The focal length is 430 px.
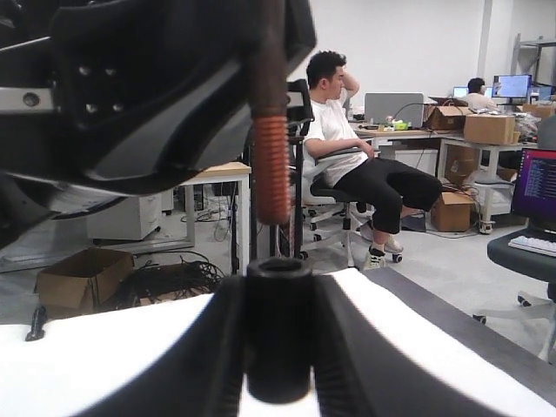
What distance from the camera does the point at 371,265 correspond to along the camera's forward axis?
7.938 ft

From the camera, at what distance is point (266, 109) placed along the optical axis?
9.5 cm

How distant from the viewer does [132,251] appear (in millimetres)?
2739

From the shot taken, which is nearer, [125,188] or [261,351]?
[261,351]

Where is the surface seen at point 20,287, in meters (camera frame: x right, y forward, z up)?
(-1.328, 2.237, -0.406)

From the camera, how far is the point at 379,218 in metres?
2.272

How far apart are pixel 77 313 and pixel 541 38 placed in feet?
20.400

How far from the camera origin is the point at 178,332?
0.596 metres

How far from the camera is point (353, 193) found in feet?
7.654

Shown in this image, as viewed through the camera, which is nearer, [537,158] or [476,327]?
[476,327]

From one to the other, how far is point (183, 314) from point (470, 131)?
9.886 ft

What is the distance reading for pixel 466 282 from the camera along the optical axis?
234.7 cm

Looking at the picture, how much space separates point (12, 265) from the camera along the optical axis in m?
2.480

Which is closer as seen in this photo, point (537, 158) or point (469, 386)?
point (469, 386)

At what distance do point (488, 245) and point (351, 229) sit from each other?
3.460ft

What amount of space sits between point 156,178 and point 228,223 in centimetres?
313.5

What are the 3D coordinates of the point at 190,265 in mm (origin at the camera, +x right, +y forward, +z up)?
(-422, 2084, -274)
